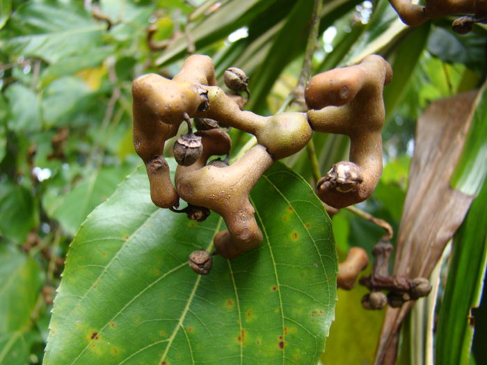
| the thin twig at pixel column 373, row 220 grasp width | 0.2 cm |
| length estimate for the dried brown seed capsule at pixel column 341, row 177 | 1.0 cm |
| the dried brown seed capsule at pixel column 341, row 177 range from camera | 16.2 cm |
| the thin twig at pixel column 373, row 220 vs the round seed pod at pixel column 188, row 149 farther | the thin twig |
